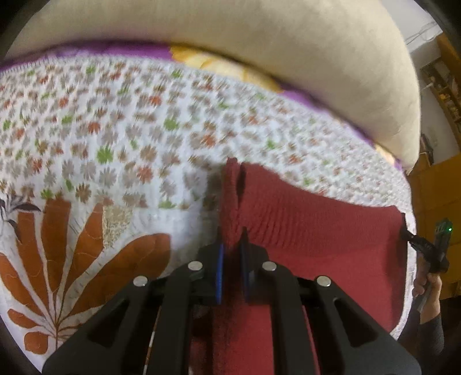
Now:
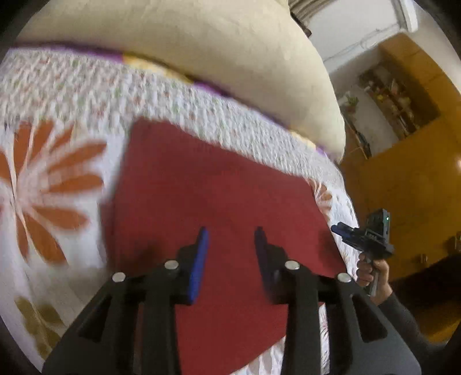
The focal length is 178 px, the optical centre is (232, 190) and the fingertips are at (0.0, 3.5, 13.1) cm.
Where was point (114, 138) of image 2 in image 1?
[180, 216]
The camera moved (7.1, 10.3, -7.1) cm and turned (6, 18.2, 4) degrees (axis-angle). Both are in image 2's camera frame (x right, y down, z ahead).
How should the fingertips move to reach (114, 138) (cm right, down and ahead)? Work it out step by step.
In image 1: (180, 216)
Lens distortion: too large to triangulate
Depth ≈ 17.5 cm
Right of the camera ≈ -14.4 cm
Down from the camera ≈ -6.3 cm
Offset = (right, down, depth) - fingertips = (-14.4, -6.3, 17.5) - (0.0, 3.5, 13.1) = (-14.4, -9.8, 4.4) cm
Would the fingertips close on that exact spot? no
